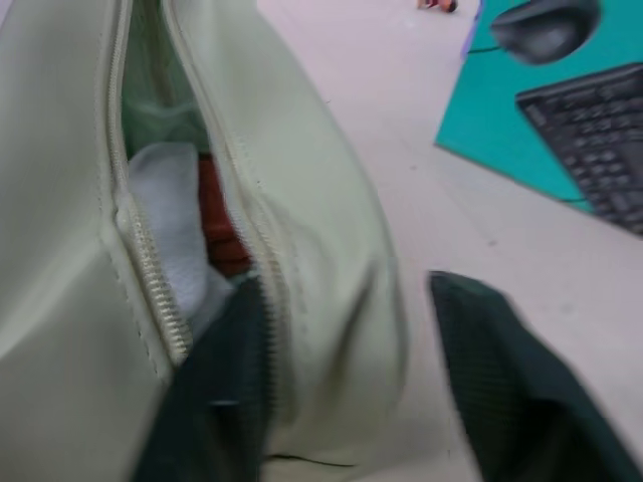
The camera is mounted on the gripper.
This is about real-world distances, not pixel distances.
Going straight from pixel (482, 101) to pixel (583, 95) covers 7.2cm.
The picture puts pixel (438, 192) at a depth of 33.9cm.
The estimated distance from pixel (604, 107) to pixel (492, 72) is 8.4cm.
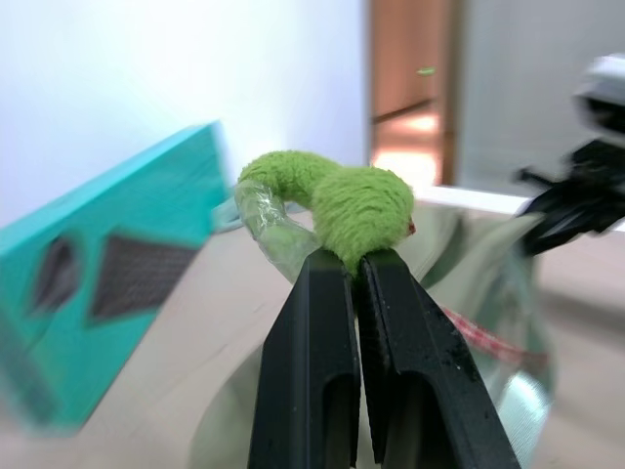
Going straight from pixel (56, 418) to pixel (270, 244) covers 30.0cm.
The picture puts pixel (142, 249) at a depth of 41.5cm.
The estimated distance from pixel (536, 431) to pixel (196, 261) is 43.5cm.
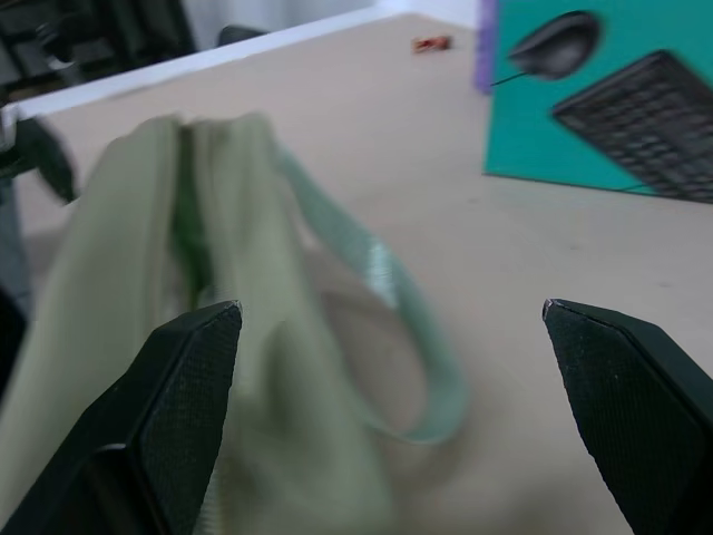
Going straight from pixel (671, 516) to pixel (648, 93) covers 37.8cm.
The picture puts pixel (128, 386) at a depth of 6.4cm.
The estimated distance from pixel (589, 84) to pixel (128, 386) is 40.3cm.
